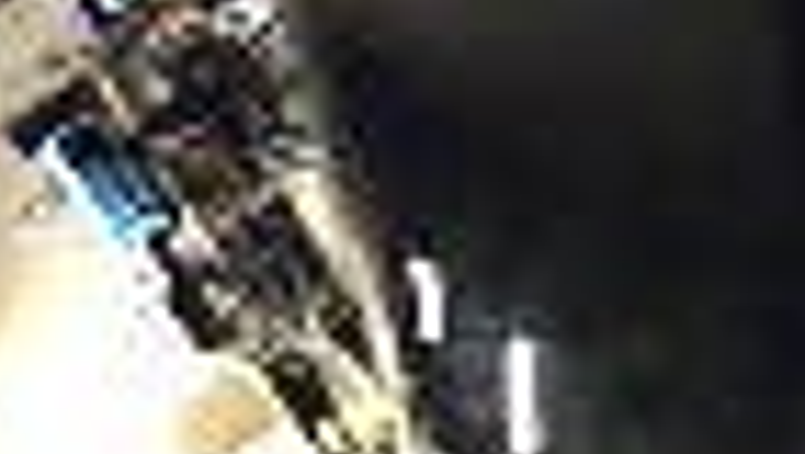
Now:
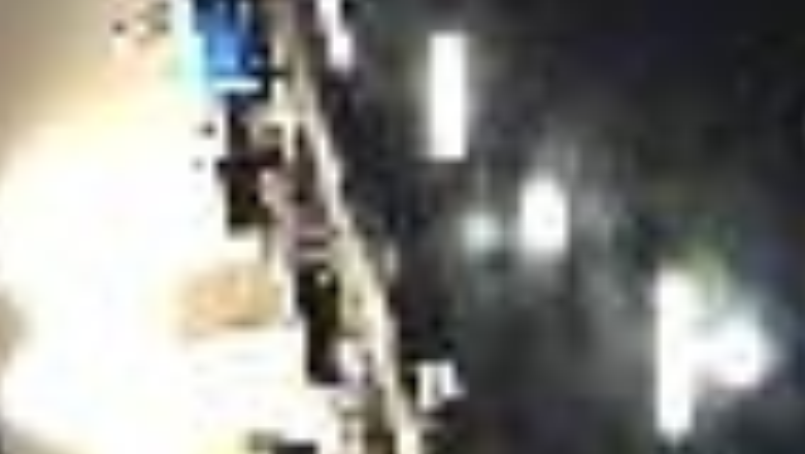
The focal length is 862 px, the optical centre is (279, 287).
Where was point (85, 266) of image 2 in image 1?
[83, 443]
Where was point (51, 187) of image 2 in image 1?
[20, 383]
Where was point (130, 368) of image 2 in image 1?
out of view
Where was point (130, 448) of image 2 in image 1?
out of view
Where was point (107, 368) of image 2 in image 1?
out of view
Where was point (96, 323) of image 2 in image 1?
out of view
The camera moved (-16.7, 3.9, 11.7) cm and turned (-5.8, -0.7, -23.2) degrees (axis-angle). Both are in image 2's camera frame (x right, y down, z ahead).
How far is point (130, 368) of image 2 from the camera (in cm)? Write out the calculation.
In image 1: out of view, so can't triangulate
Depth by eye ≈ 587.5 cm
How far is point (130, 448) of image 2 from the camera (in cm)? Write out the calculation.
In image 1: out of view, so can't triangulate
Depth by eye ≈ 604.6 cm
